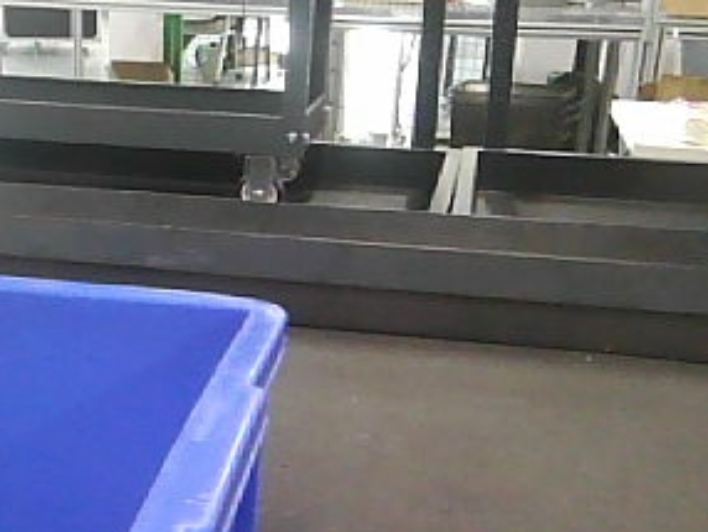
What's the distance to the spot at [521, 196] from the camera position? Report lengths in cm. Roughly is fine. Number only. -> 188
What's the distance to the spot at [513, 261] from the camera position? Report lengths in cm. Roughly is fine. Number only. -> 108
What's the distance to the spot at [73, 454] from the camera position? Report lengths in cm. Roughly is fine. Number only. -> 58
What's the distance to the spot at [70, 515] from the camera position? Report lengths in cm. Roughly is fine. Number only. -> 59
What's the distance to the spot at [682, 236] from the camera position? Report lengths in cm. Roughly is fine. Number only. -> 125
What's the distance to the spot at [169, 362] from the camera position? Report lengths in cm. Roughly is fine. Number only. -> 57
